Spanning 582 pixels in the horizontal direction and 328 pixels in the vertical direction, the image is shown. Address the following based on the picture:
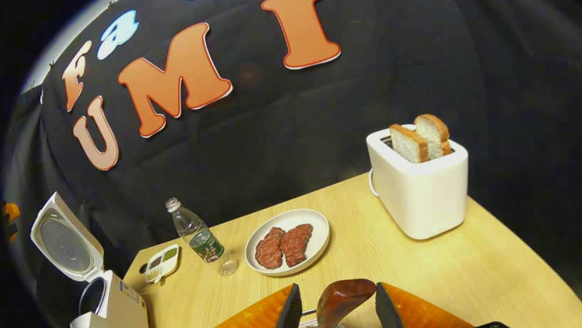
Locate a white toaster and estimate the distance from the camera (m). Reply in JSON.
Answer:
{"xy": [421, 186], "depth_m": 0.272}

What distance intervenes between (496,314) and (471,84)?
0.755 m

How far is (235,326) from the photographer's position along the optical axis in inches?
3.20

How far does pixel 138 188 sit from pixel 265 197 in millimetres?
521

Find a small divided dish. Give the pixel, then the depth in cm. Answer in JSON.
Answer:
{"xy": [161, 262], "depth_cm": 57.7}

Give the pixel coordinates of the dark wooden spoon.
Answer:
(336, 314)

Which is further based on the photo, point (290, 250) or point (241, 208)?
point (241, 208)

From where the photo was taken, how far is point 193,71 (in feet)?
1.889

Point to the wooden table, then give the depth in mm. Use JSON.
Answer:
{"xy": [493, 282], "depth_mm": 173}

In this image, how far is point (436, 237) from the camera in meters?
0.308

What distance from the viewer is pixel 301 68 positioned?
23.01 inches

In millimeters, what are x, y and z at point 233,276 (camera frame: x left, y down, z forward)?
(137, 270, 429)

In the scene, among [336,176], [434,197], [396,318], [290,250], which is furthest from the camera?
[336,176]

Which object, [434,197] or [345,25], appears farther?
[345,25]

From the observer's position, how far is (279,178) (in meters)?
0.713

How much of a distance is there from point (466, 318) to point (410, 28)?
79.9 centimetres

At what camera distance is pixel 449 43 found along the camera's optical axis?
50.4 cm

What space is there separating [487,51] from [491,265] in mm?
710

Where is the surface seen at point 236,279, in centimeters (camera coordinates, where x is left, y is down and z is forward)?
(12.8, 27.0, 41.6)

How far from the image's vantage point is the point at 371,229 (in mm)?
406

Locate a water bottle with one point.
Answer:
[196,238]

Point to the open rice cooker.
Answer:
(104, 303)

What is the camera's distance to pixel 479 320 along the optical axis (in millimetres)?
135
